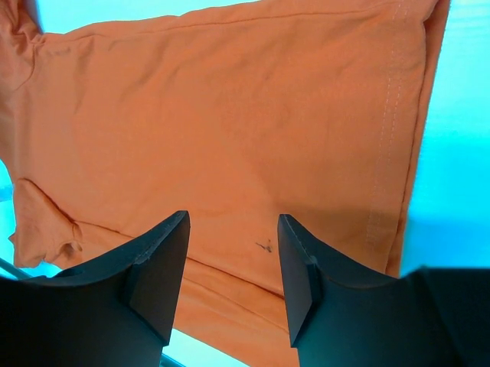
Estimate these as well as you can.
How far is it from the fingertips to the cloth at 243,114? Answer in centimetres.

About 11.2 centimetres.

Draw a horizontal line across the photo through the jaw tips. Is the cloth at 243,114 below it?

No.

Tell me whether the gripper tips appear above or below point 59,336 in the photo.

Above.

